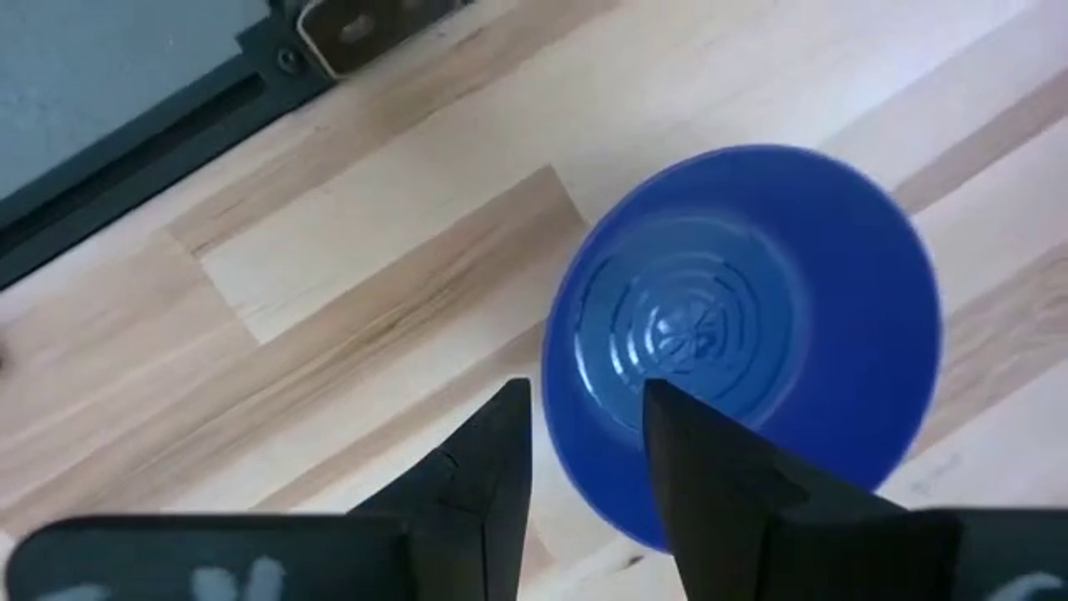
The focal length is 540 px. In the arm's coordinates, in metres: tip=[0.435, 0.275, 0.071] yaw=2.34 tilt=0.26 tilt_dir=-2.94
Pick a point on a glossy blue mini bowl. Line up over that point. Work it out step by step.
Glossy blue mini bowl: pixel (746, 289)
Spot straight below the gripper: (534, 325)
Error right in the image ≈ 0.077 m
Error up in the image ≈ 0.010 m
Image right, in the arm's axes = (cos(yaw), sin(yaw)) = (cos(2.34), sin(2.34)) = (-0.696, 0.718)
Image up, in the arm's axes = (-sin(yaw), cos(yaw)) = (-0.718, -0.696)
Move = error right * image right + error up * image up = 0.077 * (-0.696, 0.718) + 0.010 * (-0.718, -0.696) = (-0.061, 0.048) m
Goal = tip + move = (0.435, 0.275) + (-0.061, 0.048) = (0.374, 0.323) m
Distance to move = sqrt((-0.061)^2 + 0.048^2) = 0.078 m
Lined up before moving (within 0.02 m)? 0.078 >= 0.02, so no
